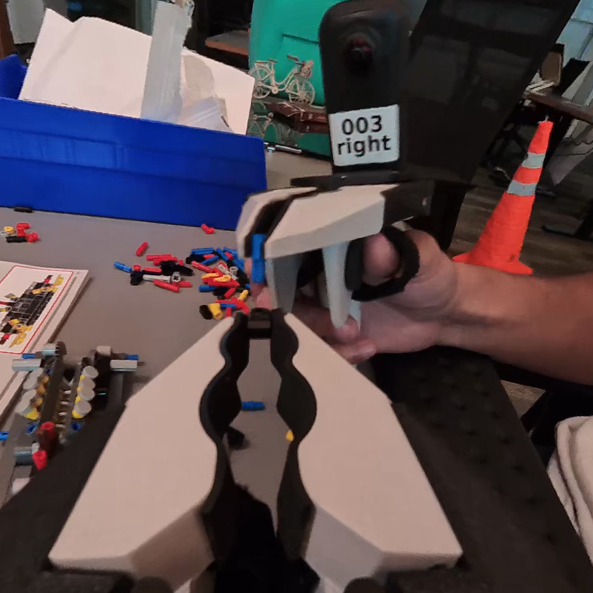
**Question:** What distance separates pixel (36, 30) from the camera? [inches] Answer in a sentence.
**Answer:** The z-distance from the camera to pixel (36, 30) is 176 in.

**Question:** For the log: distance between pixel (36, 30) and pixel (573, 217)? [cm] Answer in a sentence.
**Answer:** The segment joining pixel (36, 30) and pixel (573, 217) has a length of 534 cm.

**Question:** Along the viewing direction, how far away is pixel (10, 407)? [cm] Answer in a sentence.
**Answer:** Looking through the camera, pixel (10, 407) is about 22 cm away.

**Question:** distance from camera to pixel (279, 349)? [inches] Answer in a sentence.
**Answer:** The distance from the camera to pixel (279, 349) is 5 in.

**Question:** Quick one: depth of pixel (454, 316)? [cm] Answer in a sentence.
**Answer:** The distance from the camera to pixel (454, 316) is 30 cm.

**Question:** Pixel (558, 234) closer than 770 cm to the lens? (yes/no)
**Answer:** yes

